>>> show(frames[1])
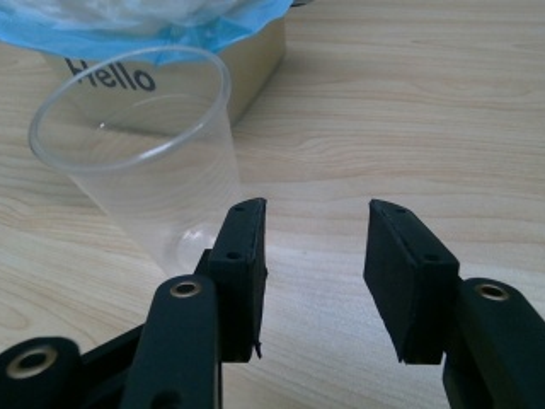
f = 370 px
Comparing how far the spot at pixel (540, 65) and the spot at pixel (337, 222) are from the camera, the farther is the spot at pixel (540, 65).
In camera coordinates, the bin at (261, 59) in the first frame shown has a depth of two hundred seventy-two millimetres.
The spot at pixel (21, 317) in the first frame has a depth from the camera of one hundred ninety-two millimetres.
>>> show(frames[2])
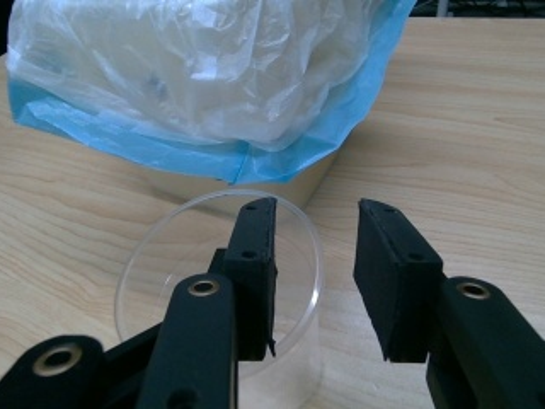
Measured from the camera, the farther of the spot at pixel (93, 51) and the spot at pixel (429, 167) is the spot at pixel (429, 167).
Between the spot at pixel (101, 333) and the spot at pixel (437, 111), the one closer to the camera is the spot at pixel (101, 333).
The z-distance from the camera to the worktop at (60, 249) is two hundred seventy-seven millimetres.
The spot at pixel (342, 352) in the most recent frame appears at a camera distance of one hundred eighty-eight millimetres.
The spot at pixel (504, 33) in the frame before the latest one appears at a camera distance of two hundred ninety-one millimetres.
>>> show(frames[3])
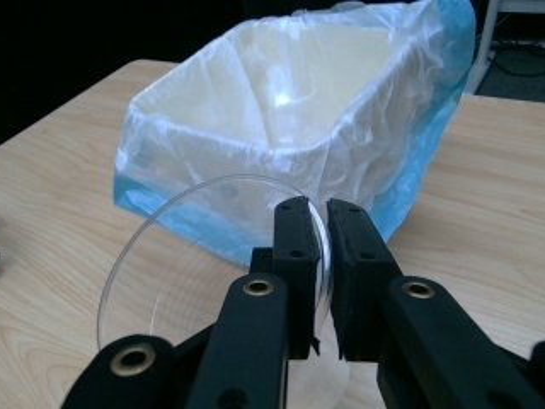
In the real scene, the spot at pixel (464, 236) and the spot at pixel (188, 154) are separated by two hundred twenty-eight millimetres, point to point.
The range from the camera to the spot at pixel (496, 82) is one thousand five hundred seventy-six millimetres.
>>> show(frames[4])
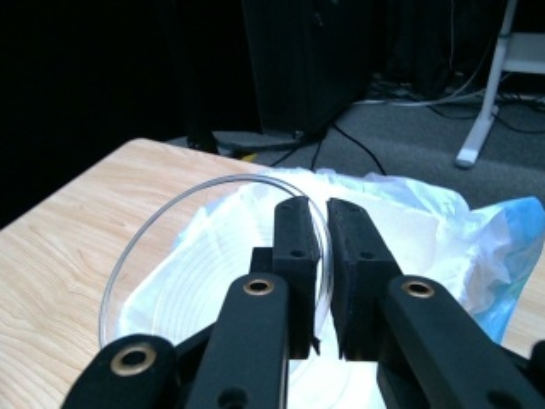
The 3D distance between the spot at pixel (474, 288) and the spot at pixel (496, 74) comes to one thousand six hundred forty-seven millimetres.
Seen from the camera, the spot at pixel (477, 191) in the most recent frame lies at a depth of one thousand three hundred forty-nine millimetres.
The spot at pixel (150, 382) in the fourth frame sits fifty-three millimetres from the camera.
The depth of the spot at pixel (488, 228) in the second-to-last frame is two hundred ninety-seven millimetres.
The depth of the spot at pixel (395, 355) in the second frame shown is seventy-eight millimetres.
